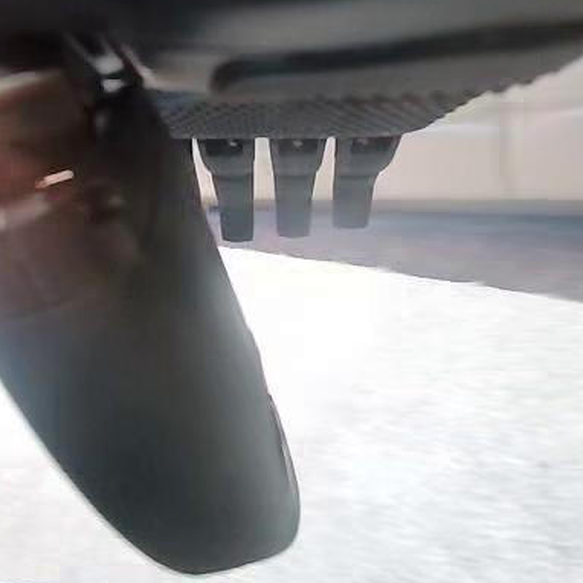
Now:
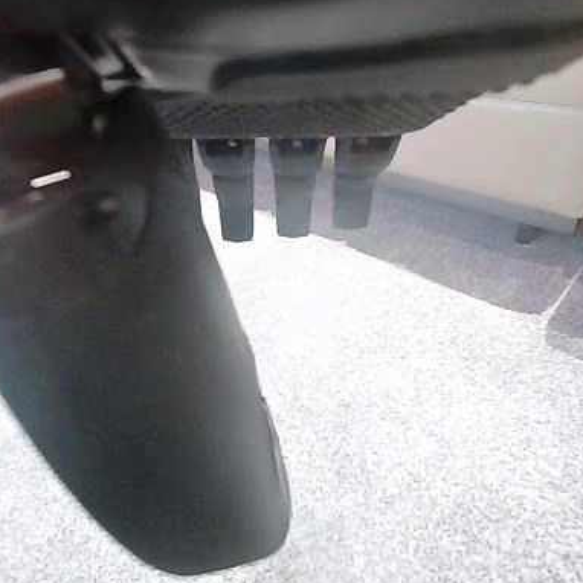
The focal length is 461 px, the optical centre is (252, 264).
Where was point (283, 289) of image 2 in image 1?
[429, 349]
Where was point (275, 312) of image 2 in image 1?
[429, 375]
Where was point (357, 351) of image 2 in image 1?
[544, 403]
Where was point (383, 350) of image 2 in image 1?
[576, 396]
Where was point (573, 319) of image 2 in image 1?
out of view
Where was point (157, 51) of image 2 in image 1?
on the gripper
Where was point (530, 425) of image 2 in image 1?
out of view
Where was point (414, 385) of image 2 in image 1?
out of view
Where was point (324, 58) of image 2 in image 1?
on the gripper
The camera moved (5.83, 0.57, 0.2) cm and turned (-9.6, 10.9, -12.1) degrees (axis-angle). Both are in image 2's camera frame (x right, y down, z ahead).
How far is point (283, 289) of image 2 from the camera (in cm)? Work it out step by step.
In image 1: (429, 349)
Lens distortion: small
Corrected for the turn = (429, 349) rotated by (9.6, -10.9, 12.1) degrees = (320, 293)
Parallax in x = 320 − 283 = 37 px
Pixels from centre = 320 − 252 = 68 px
Depth = (focal length × move right − pixels from centre × move ahead) ÷ parallax = (461 × 5.83 − 68 × 0.2) ÷ 37 = (2687.63 − 13.6) ÷ 37 = 2674.03 ÷ 37 = 72.3 cm
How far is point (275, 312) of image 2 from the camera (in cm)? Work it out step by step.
In image 1: (429, 375)
Lens distortion: small
Corrected for the turn = (429, 375) rotated by (9.6, -10.9, 12.1) degrees = (314, 316)
Parallax in x = 314 − 275 = 39 px
Pixels from centre = 314 − 252 = 62 px
Depth = (focal length × move right − pixels from centre × move ahead) ÷ parallax = (461 × 5.83 − 62 × 0.2) ÷ 39 = (2687.63 − 12.4) ÷ 39 = 2675.23 ÷ 39 = 68.6 cm
